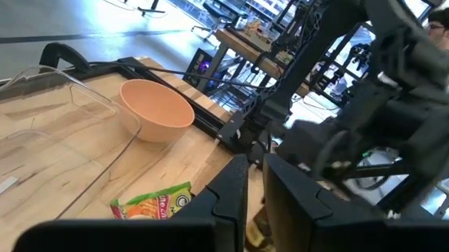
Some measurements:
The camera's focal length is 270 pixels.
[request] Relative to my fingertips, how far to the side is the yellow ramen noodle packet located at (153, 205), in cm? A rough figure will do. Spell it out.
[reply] Twelve centimetres left.
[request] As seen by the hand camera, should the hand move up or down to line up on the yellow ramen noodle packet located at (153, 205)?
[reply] Down.
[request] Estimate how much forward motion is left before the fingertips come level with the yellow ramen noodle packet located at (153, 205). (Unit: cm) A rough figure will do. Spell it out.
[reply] Twenty centimetres.
